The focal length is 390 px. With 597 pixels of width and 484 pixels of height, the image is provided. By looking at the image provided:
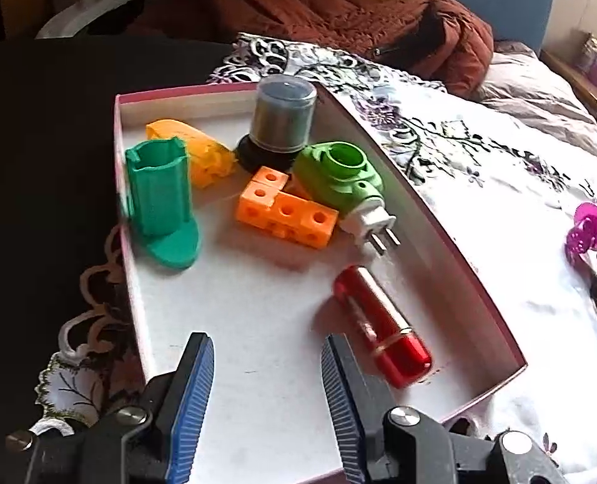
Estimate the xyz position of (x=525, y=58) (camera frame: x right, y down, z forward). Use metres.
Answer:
(0.583, -0.458, 0.768)

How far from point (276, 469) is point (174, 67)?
400mm

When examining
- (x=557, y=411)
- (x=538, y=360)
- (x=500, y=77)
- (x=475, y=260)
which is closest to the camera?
(x=557, y=411)

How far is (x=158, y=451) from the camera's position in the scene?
2.58 inches

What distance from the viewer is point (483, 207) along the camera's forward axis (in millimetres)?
321

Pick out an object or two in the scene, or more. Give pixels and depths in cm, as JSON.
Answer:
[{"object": "pink-rimmed tray", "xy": [255, 325], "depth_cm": 20.0}]

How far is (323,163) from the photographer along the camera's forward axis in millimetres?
244

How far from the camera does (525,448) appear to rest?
0.064 metres

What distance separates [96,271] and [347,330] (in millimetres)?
149

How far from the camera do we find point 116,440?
64 millimetres

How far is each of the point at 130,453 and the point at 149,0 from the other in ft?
3.488

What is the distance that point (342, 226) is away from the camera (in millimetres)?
242

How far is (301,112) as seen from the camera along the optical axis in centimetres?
25.1

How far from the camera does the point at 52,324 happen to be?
175 millimetres

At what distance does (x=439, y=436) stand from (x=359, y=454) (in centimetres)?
1.8

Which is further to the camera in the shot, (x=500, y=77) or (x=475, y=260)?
(x=500, y=77)

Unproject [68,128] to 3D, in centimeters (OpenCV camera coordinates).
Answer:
(-20.1, -10.2, 28.5)

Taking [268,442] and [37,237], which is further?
[37,237]
